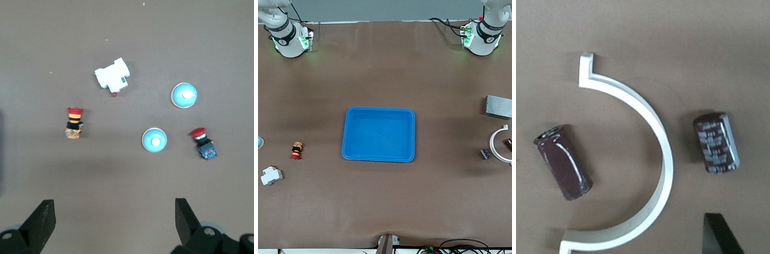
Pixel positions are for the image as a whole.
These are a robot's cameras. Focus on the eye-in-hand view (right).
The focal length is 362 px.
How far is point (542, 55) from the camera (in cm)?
31.7
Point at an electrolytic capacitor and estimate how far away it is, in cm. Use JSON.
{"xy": [564, 162], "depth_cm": 31.3}
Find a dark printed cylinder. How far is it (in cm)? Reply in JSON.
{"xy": [716, 142], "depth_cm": 29.9}
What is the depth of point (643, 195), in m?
0.343
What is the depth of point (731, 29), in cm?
30.5
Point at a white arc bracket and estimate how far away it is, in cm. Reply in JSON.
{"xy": [667, 165], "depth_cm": 31.0}
